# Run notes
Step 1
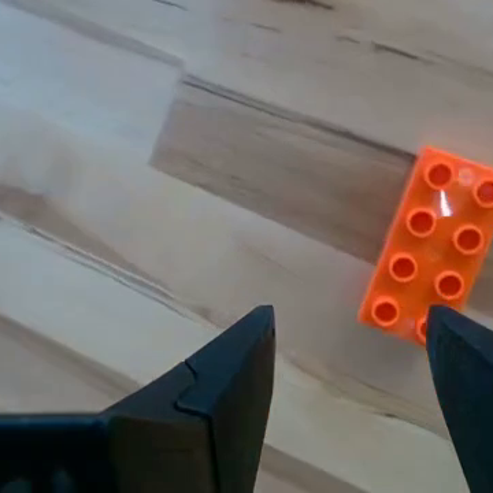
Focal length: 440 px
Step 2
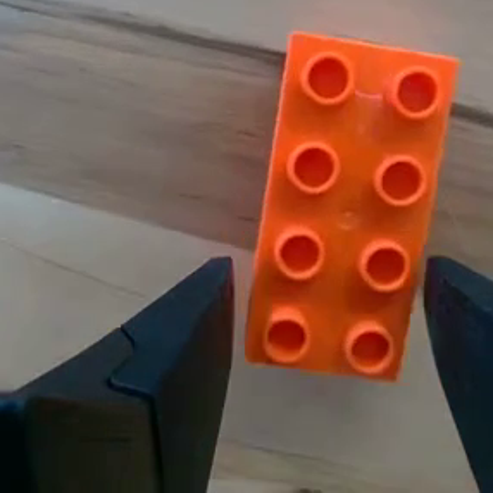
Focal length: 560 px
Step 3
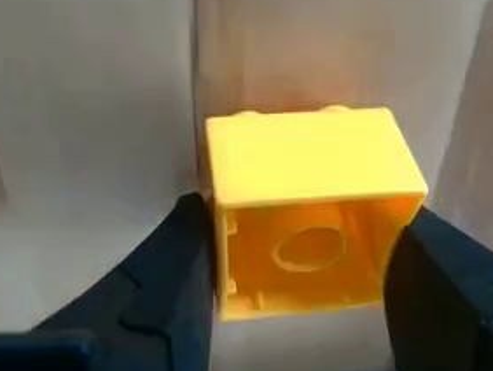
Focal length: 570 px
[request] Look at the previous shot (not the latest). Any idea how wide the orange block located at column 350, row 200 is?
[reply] approximately 0.031 m
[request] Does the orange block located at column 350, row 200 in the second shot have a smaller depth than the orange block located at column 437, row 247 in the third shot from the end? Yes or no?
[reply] yes
